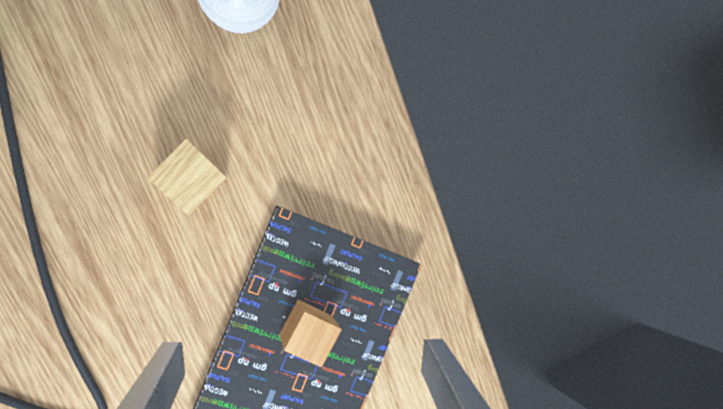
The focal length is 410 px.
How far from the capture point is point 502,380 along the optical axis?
149.5 cm

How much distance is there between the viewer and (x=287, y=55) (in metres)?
0.311

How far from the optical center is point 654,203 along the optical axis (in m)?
1.647

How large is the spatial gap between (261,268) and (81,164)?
148 mm

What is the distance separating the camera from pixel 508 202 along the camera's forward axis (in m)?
1.453

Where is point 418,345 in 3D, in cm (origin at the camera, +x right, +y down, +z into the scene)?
(4.8, 12.4, 36.1)

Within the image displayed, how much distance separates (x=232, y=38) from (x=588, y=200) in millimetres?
1546

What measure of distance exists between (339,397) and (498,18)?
1389mm

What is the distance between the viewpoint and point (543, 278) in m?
1.519

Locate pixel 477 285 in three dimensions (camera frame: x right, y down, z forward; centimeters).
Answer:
(38.6, 27.9, 143.8)

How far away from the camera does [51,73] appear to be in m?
0.261

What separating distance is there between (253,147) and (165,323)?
0.150 metres

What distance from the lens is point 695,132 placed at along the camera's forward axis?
5.518 ft

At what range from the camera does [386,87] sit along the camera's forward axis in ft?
1.107

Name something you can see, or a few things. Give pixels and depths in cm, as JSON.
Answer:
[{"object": "book", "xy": [282, 385], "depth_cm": 30.7}, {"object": "block", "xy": [186, 177], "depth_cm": 26.0}]
